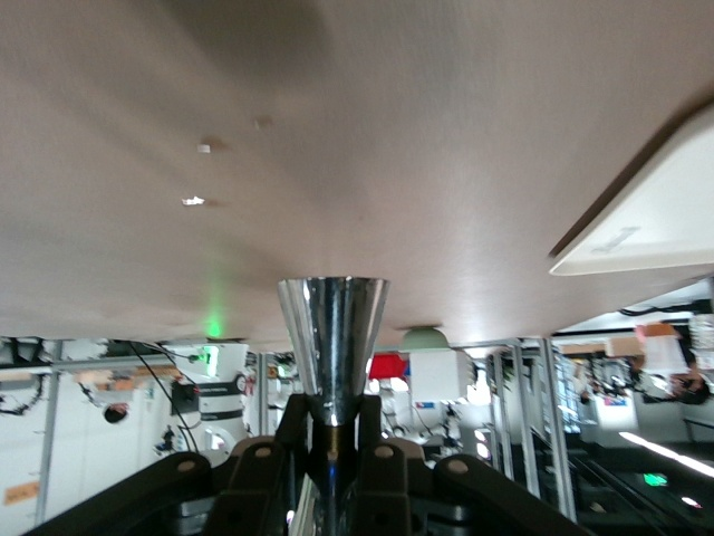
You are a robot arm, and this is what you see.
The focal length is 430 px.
1. Say whether the spot at pixel column 514, row 517 sits closer to the lens than the spot at pixel column 592, row 262 does.
Yes.
2. Judging from the image, how far is the spot at pixel column 592, row 262 from the spot at pixel column 77, row 297 (centimetres)? Roughly is fine. Leave out the unit.
58
3. Depth reading at the spot at pixel column 154, row 209 (centimetres)? Roughly is fine. Leave out the unit.
26
4. What's the camera depth reading for the spot at pixel column 374, row 229 (centimetres)? Roughly is fine. Leave out the unit.
32
5. Tell me how far into the scene the spot at pixel column 25, row 56 sits, measured from the camera. Use centimetres. Roughly is fine. Leave out the unit.
14
6. I'm trying to tell which is farther from the camera, the spot at pixel column 185, row 479 or the spot at pixel column 77, row 297.
spot at pixel column 77, row 297
7. I'd like to know the distance between the spot at pixel column 154, row 209 and the spot at pixel column 25, row 56. Use centimetres. Roughly is fine. Leave out the unit.
13
8. Tell me how far it is between the spot at pixel column 185, row 479 and the spot at pixel column 514, row 517. Use centimetres. Roughly is fine. Leave out the unit.
8
